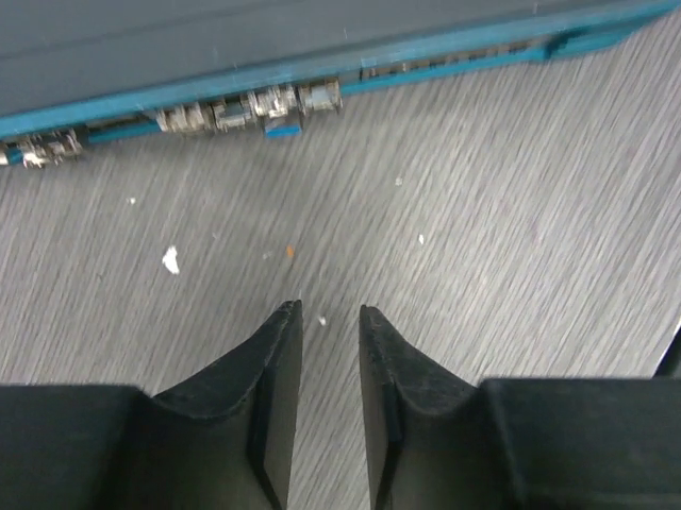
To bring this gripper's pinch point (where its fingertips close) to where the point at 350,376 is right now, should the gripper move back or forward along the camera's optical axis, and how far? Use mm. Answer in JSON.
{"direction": "forward", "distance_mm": 32}

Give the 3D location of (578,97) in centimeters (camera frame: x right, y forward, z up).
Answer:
(8.8, 17.0, 5.9)

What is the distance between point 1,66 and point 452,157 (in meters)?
0.146

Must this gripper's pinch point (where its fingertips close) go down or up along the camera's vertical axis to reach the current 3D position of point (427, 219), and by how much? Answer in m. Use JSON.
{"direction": "up", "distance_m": 0.032}

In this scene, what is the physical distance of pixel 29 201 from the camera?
175mm

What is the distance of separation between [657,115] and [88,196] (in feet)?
0.711

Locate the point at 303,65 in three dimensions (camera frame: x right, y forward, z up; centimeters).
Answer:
(-1.0, 12.9, 5.3)

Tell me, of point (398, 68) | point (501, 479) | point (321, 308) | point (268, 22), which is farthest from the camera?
point (321, 308)

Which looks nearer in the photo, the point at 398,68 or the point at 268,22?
the point at 268,22

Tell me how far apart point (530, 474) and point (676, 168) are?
0.188 m

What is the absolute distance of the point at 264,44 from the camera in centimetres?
12.7

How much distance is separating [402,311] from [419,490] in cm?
12.0

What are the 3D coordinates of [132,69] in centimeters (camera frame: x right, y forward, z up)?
(-5.9, 12.8, 5.2)

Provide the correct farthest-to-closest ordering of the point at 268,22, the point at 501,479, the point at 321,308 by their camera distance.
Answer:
the point at 321,308 > the point at 268,22 > the point at 501,479

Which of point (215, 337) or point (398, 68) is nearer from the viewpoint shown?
point (398, 68)

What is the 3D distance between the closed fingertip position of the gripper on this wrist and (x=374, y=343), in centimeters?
4.6

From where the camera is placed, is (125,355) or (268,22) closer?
(268,22)

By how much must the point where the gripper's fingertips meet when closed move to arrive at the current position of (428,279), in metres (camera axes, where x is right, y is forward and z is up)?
(0.038, 0.028, 0.009)

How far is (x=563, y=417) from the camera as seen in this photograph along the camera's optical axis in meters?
0.032

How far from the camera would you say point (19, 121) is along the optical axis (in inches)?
5.15

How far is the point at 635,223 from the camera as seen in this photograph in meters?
0.174

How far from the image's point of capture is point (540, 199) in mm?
174

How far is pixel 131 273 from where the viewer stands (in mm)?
178

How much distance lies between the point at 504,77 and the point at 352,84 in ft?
0.186

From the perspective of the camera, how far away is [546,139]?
0.564ft

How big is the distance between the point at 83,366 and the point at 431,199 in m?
0.152

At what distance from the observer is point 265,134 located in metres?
0.171
